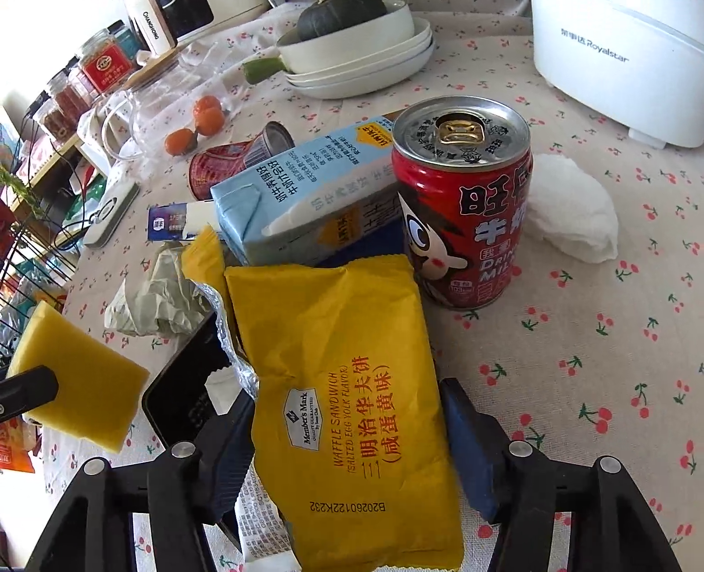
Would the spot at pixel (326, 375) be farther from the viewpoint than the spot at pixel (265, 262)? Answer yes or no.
no
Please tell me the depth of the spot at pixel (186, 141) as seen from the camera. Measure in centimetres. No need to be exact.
32 centimeters
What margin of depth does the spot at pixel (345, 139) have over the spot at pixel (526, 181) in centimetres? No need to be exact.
4 centimeters
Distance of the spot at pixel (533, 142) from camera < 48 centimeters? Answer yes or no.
yes
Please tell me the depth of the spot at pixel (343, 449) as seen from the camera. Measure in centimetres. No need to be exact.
9 centimeters
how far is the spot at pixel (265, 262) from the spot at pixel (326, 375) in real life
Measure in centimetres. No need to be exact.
5 centimeters
